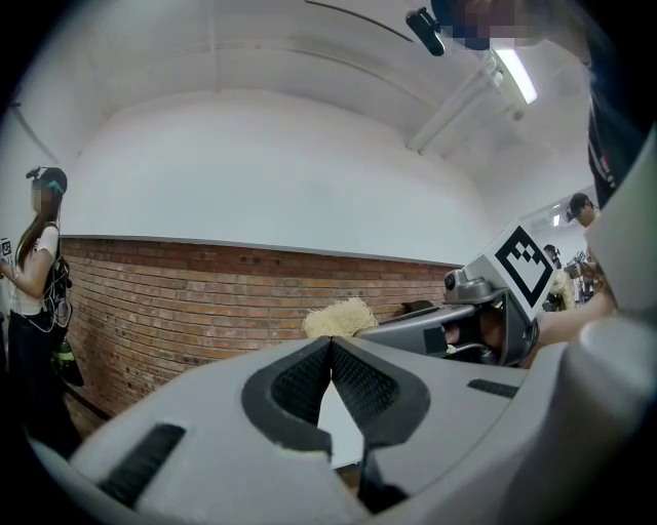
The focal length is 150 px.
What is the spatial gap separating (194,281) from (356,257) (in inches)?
39.81

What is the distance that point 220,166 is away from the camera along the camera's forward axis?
2.444ft

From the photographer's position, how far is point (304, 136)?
1001 millimetres

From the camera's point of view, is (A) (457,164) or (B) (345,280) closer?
(B) (345,280)

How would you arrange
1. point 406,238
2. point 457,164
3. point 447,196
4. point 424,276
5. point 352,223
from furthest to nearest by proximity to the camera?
point 457,164 > point 447,196 > point 424,276 > point 406,238 > point 352,223

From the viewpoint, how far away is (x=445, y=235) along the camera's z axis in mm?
1258

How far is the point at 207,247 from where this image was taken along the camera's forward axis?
0.766 m

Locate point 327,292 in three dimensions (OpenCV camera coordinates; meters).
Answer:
(-0.009, 0.191, 0.931)

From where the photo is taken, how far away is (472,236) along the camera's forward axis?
1.501 meters

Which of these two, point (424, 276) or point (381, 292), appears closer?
point (381, 292)

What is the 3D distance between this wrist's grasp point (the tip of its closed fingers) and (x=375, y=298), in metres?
0.983

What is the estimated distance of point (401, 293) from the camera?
1.105 meters

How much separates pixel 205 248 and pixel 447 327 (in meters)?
1.053

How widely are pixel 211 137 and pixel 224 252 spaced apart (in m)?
0.860

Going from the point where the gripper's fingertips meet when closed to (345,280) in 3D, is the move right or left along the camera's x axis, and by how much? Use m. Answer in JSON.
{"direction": "right", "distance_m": 0.095}

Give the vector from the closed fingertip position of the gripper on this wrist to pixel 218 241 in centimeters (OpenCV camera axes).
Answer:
(-56.8, -15.5, 57.0)

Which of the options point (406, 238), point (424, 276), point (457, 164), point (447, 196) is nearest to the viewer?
point (406, 238)

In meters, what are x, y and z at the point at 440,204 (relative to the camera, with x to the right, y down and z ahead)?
(1.167, -0.600, 1.367)

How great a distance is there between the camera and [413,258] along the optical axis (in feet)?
3.418

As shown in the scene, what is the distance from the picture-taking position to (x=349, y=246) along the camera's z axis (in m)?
0.893

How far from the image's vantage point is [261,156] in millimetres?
847

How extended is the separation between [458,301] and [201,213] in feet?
3.303

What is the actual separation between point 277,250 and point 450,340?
2.972 feet

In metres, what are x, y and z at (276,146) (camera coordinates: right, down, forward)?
(-0.368, -0.807, 0.902)

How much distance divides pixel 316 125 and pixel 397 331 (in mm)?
1575

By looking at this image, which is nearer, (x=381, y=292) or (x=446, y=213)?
(x=381, y=292)

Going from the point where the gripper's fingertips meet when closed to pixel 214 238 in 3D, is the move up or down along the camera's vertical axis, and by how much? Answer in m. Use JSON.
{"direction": "up", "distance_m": 0.169}
